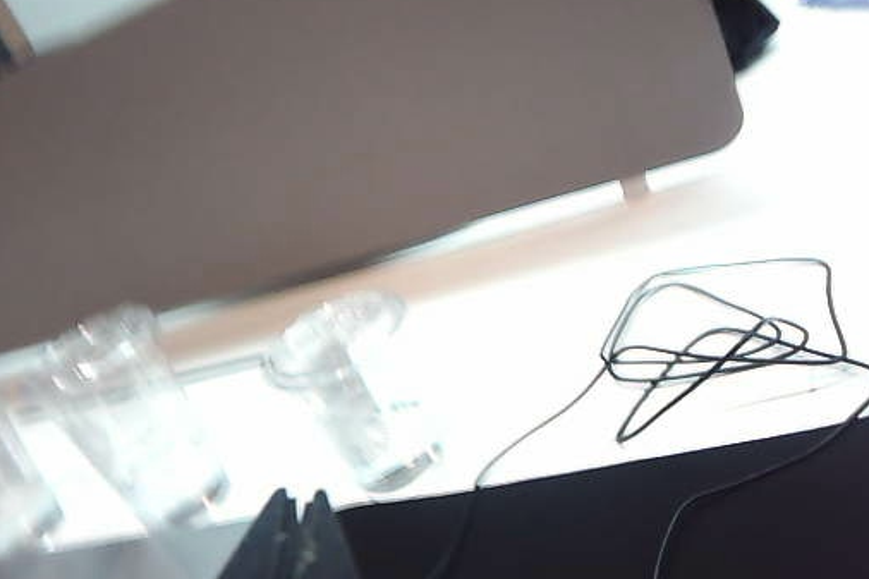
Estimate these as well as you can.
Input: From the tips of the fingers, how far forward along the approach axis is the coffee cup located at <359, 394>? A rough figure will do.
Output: 27 centimetres
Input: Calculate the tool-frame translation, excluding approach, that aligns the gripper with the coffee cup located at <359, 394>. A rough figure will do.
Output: left 1 centimetre, down 24 centimetres
